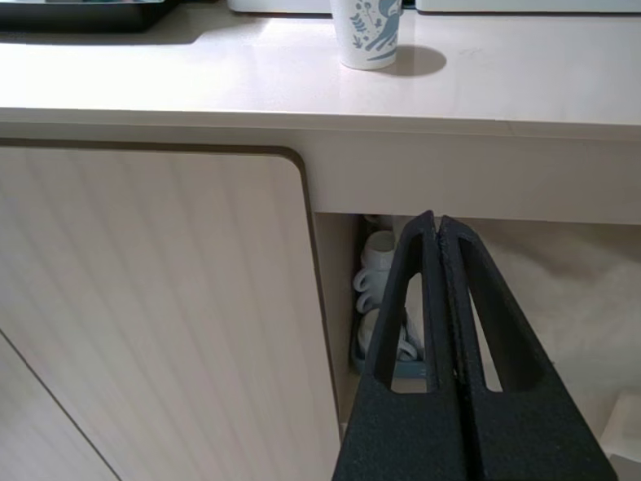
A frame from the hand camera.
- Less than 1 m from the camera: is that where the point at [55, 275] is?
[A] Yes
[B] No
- A
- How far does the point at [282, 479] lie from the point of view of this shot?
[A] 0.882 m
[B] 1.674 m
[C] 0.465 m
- A
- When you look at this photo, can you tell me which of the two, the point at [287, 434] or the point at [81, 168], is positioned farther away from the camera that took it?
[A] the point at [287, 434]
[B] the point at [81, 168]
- A
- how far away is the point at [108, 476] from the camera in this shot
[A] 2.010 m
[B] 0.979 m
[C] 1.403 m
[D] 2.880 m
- B
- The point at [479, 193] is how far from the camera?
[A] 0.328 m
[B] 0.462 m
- B
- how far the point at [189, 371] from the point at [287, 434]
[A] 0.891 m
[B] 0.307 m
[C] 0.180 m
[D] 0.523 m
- C
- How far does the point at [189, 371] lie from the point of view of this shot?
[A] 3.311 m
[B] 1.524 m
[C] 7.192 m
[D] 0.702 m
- D
